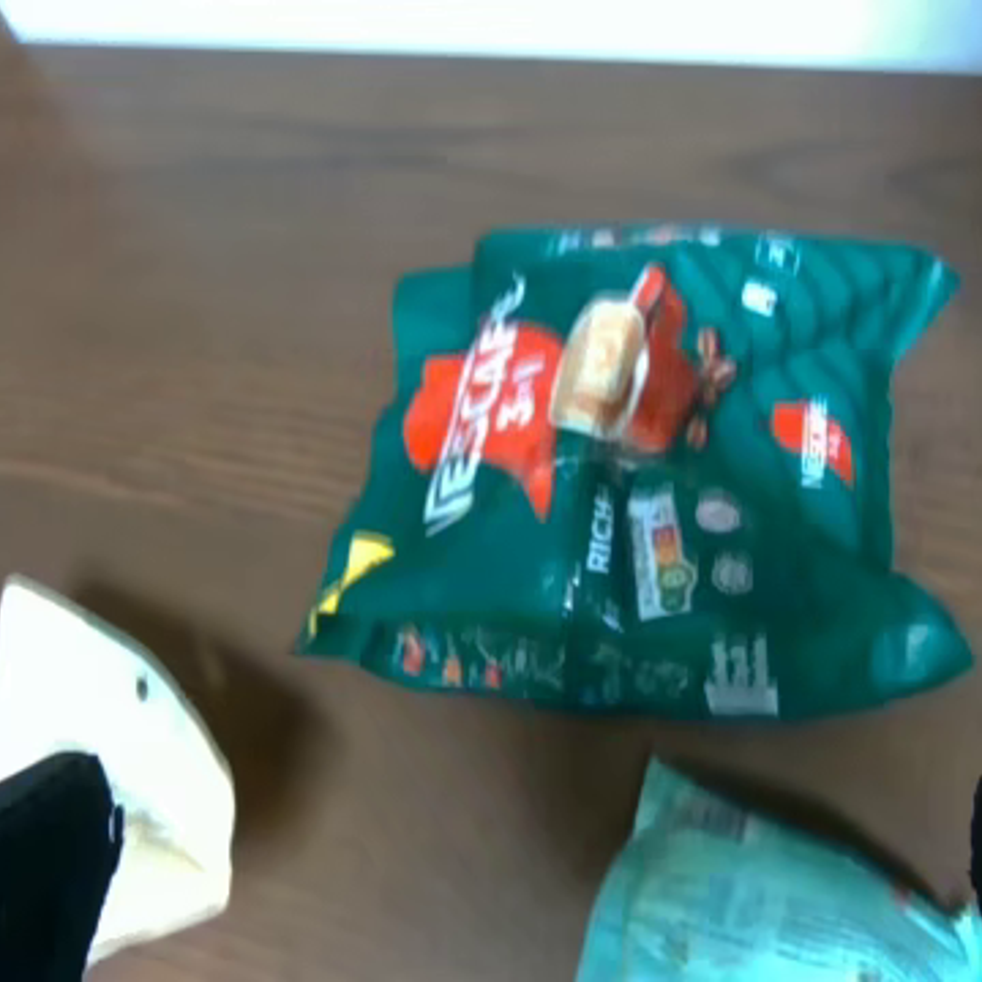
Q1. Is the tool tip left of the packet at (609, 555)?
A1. Yes.

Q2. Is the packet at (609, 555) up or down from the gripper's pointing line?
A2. Down.

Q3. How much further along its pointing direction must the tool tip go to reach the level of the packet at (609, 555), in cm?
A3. 17.3 cm.

